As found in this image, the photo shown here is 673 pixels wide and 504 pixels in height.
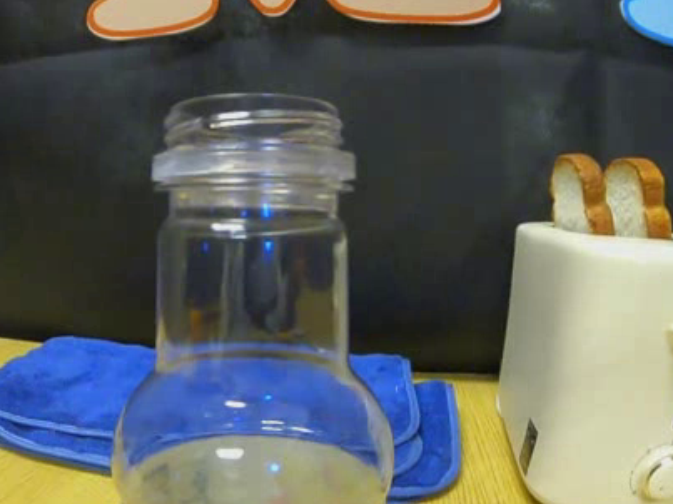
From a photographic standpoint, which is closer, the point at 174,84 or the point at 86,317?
the point at 174,84

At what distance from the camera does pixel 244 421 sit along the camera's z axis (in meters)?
0.092

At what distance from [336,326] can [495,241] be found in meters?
0.402

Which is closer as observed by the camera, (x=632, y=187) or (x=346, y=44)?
(x=632, y=187)

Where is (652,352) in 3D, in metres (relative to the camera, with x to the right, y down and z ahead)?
(0.156, 0.052, 0.224)

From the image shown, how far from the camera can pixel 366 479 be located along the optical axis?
9.8cm

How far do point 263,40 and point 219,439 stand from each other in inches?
17.65

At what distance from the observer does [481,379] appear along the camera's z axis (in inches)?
19.87

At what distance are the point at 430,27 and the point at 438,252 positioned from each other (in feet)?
0.766

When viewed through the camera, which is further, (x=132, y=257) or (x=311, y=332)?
(x=132, y=257)

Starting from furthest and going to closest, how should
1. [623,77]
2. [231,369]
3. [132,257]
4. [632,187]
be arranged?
[132,257] → [623,77] → [632,187] → [231,369]

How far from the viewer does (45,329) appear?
53.4 cm

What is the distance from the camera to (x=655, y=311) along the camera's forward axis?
222 mm

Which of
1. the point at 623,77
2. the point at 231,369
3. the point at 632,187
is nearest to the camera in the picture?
the point at 231,369

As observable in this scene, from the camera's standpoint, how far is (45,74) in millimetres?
468

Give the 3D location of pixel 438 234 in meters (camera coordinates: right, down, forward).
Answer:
(0.093, -0.019, 0.478)

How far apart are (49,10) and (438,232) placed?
475mm

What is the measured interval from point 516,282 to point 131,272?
36.6cm

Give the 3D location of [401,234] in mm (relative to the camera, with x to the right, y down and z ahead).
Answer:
(59, -18, 480)

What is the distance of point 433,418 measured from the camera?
0.371 meters

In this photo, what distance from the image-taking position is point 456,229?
0.476 m

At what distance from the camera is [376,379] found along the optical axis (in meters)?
0.416
